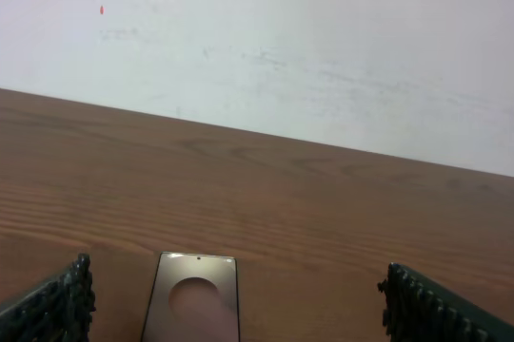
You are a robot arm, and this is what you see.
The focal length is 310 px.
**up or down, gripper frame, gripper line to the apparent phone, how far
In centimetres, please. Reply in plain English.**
Jog 15.7 cm down.

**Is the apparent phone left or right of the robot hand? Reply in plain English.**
Left!

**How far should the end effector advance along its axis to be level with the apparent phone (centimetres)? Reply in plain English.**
12.1 cm or so.

